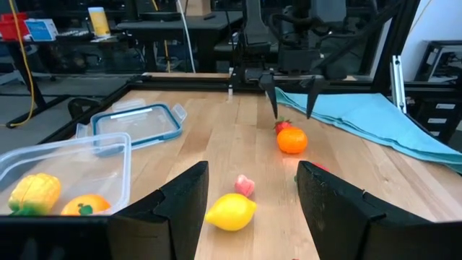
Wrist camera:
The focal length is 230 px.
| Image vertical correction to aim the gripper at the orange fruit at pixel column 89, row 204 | Down. |
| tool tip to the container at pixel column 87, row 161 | 40 centimetres. |
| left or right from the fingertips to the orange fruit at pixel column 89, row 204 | Left. |
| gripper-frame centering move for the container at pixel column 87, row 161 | 27 centimetres to the left, 13 centimetres down. |
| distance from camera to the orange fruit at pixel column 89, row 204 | 26 centimetres. |
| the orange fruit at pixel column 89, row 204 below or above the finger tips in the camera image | Below. |
